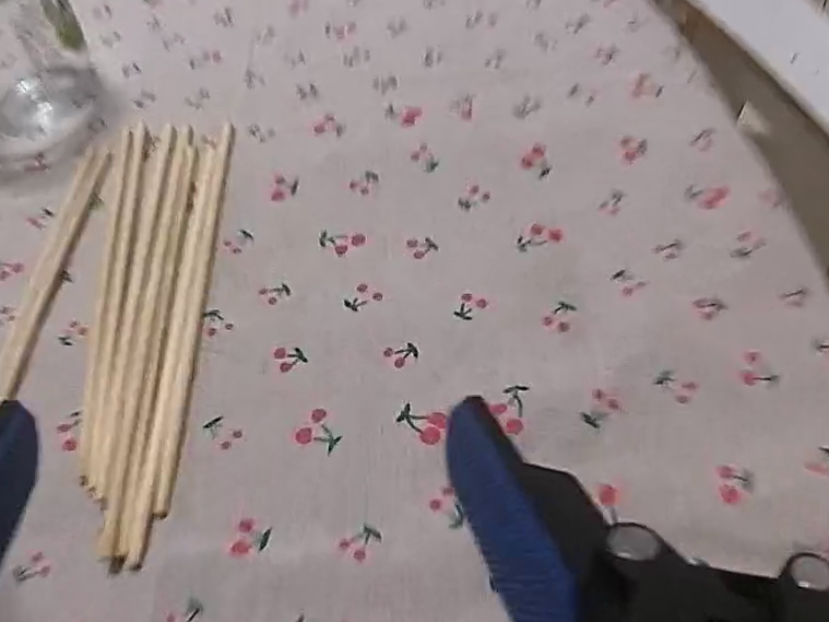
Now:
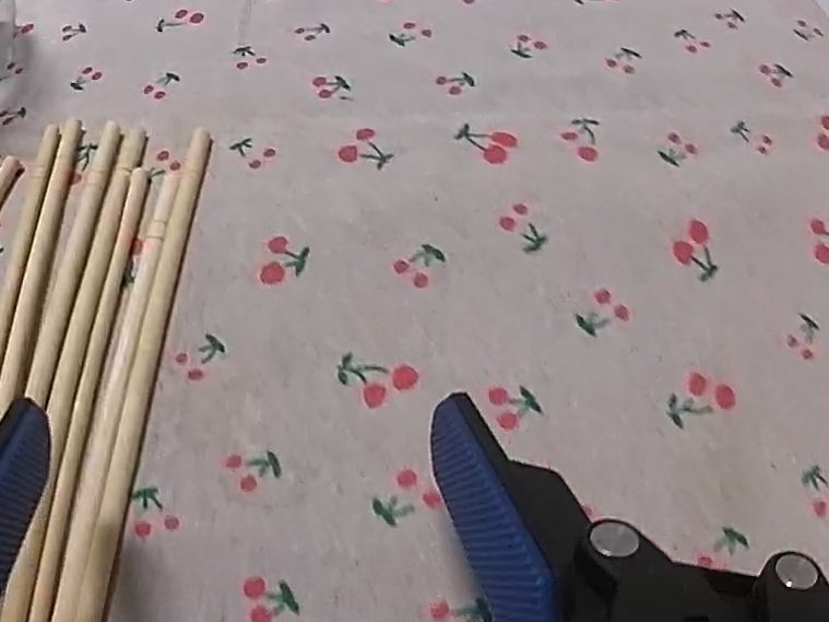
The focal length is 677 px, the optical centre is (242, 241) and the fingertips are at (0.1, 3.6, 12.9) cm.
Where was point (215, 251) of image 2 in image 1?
[243, 202]
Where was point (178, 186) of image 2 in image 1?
[216, 158]
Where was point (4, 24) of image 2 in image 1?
[78, 66]
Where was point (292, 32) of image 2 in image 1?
[282, 62]
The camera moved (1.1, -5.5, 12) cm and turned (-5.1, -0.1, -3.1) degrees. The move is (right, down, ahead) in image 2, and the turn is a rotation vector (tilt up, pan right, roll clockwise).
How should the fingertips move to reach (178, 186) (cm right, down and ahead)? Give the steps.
Match in image 1: (216, 158)
Lens distortion: small
Without the rotation = (216, 158) rotated by (5.1, 0.1, 3.1) degrees = (223, 95)
Parallax in y = 95 - 186 = -91 px
Pixels from centre = 95 - 241 = -146 px
Depth = (focal length * move down - pixels from centre * move ahead) / parallax = (677 * (-5.5) - (-146) * 12) / (-91) = (-3723.5 - (-1752)) / (-91) = -1971.5 / (-91) = 21.7 cm
Right of the camera = (x - centre x) * depth / focal length = (178 - 242) * 21.7 / 677 = -2.1 cm
Down from the camera = (y - centre y) * depth / focal length = (186 - 241) * 21.7 / 677 = -1.8 cm
From the fingertips = (right, down, depth) - fingertips = (-2.1, -1.8, 21.7) - (0.1, 3.6, 12.9) = (-2.2, -5.4, 8.8) cm
If I closed now, would that point be between the fingertips? no
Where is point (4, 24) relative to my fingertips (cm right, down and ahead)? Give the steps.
Match in image 1: (78, 66)
Lens distortion: too large to triangulate
Depth by eye ~ 25.1 cm
Right of the camera ~ -9.6 cm
Down from the camera ~ -8.8 cm
From the fingertips = (right, down, depth) - fingertips = (-9.6, -8.8, 25.1) - (0.1, 3.6, 12.9) = (-9.7, -12.4, 12.2) cm
If I closed now, would that point be between the fingertips? no
